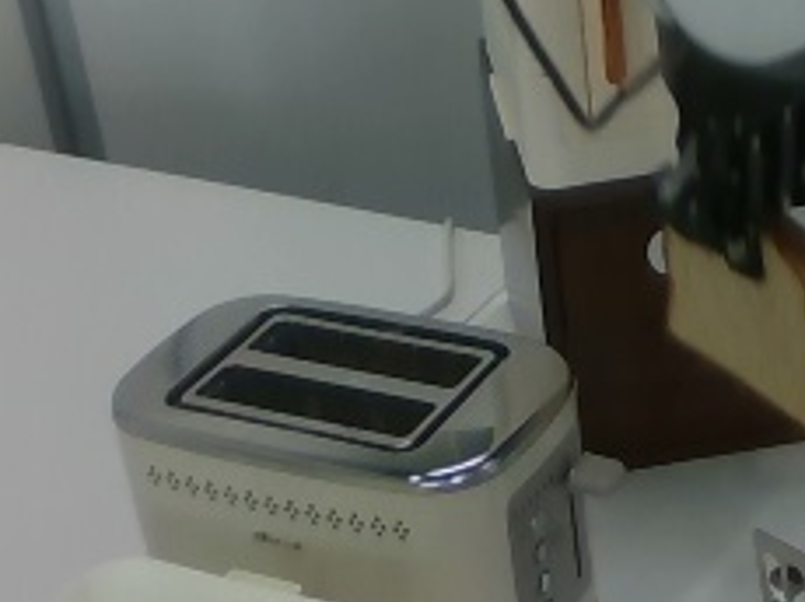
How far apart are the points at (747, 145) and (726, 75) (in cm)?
5.4
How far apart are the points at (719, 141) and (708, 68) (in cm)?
4.6
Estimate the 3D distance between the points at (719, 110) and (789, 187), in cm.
9.7
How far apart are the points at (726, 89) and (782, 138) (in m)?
0.072
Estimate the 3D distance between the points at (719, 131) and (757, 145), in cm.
2.5
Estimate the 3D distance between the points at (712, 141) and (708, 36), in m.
0.189
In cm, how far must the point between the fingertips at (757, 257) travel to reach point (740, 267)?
2.6
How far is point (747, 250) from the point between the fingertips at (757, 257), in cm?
2.8
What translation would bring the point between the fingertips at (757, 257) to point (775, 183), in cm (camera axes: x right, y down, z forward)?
0.6, -3.5, -3.1
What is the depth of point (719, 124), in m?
1.007
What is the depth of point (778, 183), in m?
1.076
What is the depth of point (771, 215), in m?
1.096
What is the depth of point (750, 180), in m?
1.039
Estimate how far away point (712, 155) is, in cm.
101.6
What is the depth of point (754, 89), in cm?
98.5
